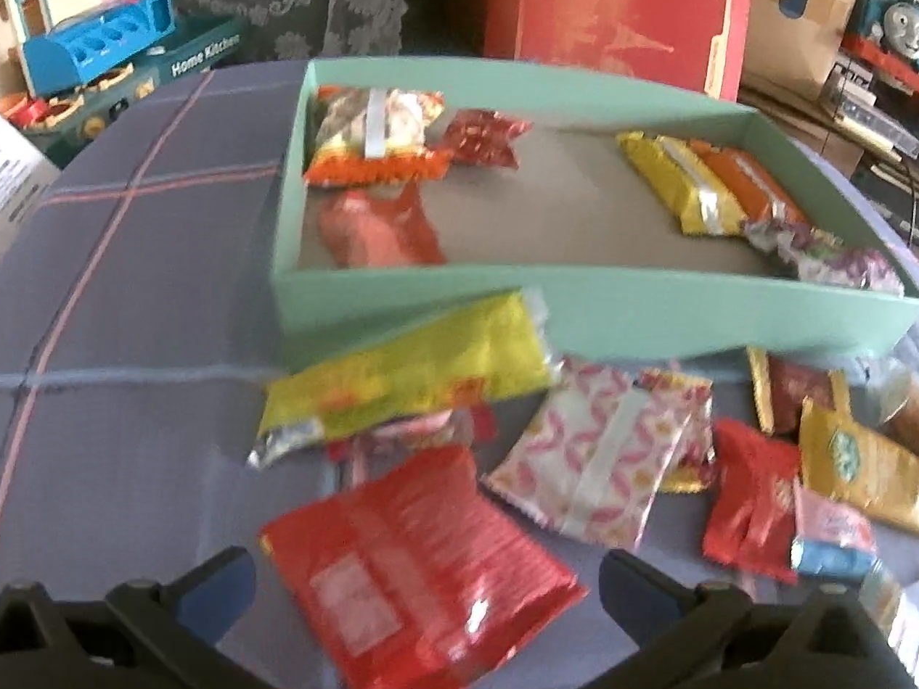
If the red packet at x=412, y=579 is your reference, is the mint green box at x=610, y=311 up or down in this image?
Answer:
up
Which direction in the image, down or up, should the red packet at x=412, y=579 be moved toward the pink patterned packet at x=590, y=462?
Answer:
up
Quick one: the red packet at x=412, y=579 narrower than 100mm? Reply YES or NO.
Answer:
YES
